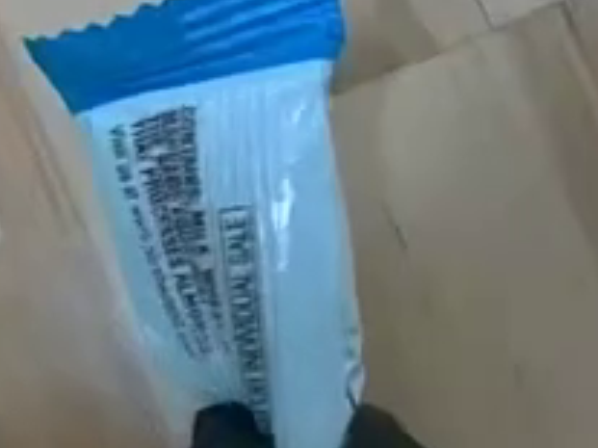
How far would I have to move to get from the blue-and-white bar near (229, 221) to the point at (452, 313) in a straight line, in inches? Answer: 0.9
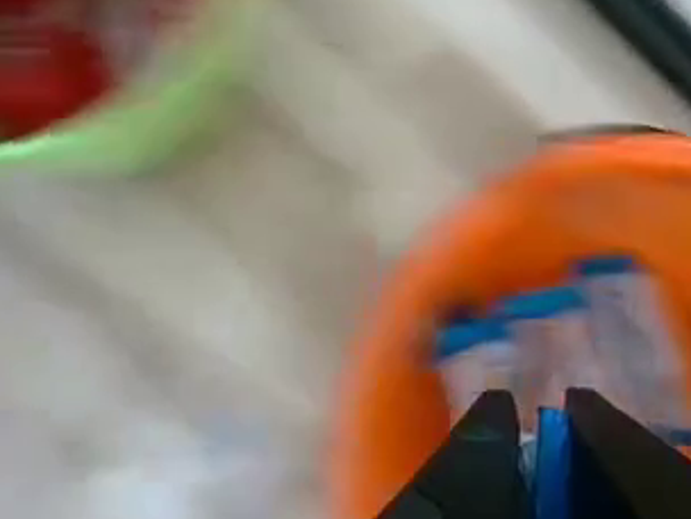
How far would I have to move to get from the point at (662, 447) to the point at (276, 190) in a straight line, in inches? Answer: 9.8
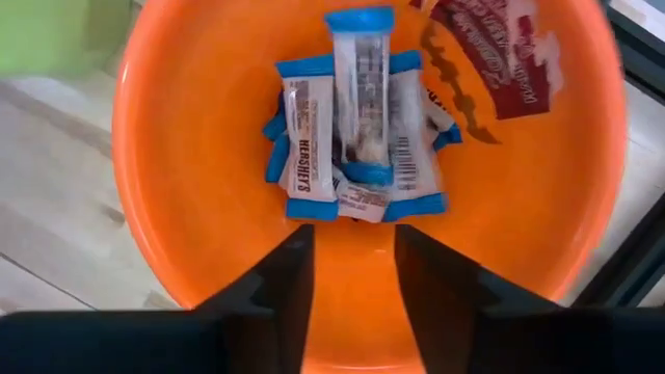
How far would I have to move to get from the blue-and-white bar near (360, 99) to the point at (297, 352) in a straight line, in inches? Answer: 5.4
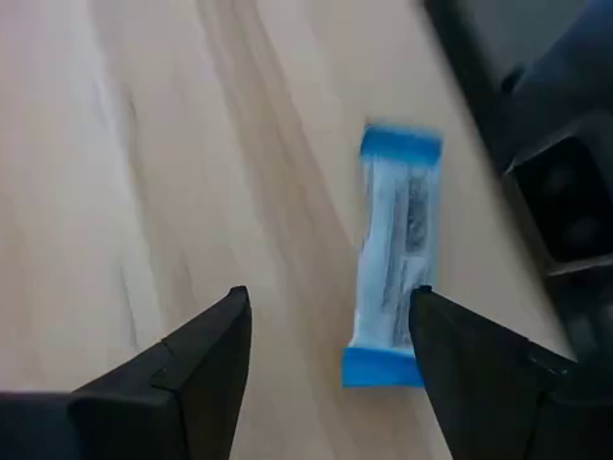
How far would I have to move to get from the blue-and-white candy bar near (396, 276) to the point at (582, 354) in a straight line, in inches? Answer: 3.2
